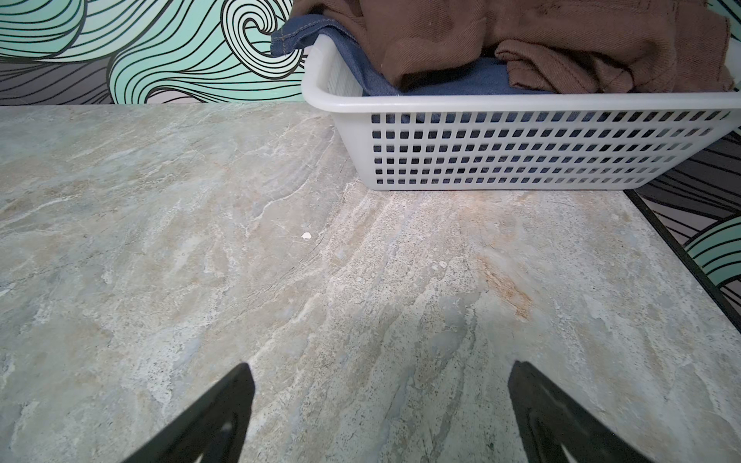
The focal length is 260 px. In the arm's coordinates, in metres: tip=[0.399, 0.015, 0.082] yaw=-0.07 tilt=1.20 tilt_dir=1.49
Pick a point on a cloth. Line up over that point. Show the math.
Cloth: at (569, 45)
Where the gripper would land: (377, 414)
Gap right in the picture ~ 0.148 m
Gap up in the picture ~ 0.203 m
Picture right, in the arm's axes = (cos(yaw), sin(yaw)) = (cos(-0.07), sin(-0.07)) = (0.998, -0.070)
Picture up, in the arm's axes = (-sin(yaw), cos(yaw)) = (0.070, 0.998)
Move = gap right * picture right + gap up * picture up = 0.148 * (0.998, -0.070) + 0.203 * (0.070, 0.998) = (0.162, 0.192) m
Goal = tip + move = (0.399, 0.015) + (0.162, 0.192) = (0.561, 0.207) m
Distance to move = sqrt(0.162**2 + 0.192**2) = 0.251 m
Lined up already (within 0.02 m)? 0.251 >= 0.02, so no
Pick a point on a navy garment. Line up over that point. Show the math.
Navy garment: at (479, 78)
Where the gripper would land: (377, 414)
Gap right in the picture ~ 0.087 m
Gap up in the picture ~ 0.208 m
Picture right, in the arm's axes = (cos(yaw), sin(yaw)) = (cos(-0.07), sin(-0.07)) = (0.998, -0.070)
Picture up, in the arm's axes = (-sin(yaw), cos(yaw)) = (0.070, 0.998)
Move = gap right * picture right + gap up * picture up = 0.087 * (0.998, -0.070) + 0.208 * (0.070, 0.998) = (0.101, 0.201) m
Goal = tip + move = (0.399, 0.015) + (0.101, 0.201) = (0.500, 0.216) m
Distance to move = sqrt(0.101**2 + 0.201**2) = 0.225 m
Lined up already (within 0.02 m)? 0.225 >= 0.02, so no
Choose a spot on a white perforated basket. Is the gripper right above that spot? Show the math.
White perforated basket: at (487, 142)
Where the gripper would land: (377, 414)
Gap right in the picture ~ 0.085 m
Gap up in the picture ~ 0.153 m
Picture right, in the arm's axes = (cos(yaw), sin(yaw)) = (cos(-0.07), sin(-0.07)) = (0.998, -0.070)
Picture up, in the arm's axes = (-sin(yaw), cos(yaw)) = (0.070, 0.998)
Move = gap right * picture right + gap up * picture up = 0.085 * (0.998, -0.070) + 0.153 * (0.070, 0.998) = (0.096, 0.147) m
Goal = tip + move = (0.399, 0.015) + (0.096, 0.147) = (0.495, 0.162) m
Distance to move = sqrt(0.096**2 + 0.147**2) = 0.176 m
Lined up (within 0.02 m)? 0.176 >= 0.02, so no
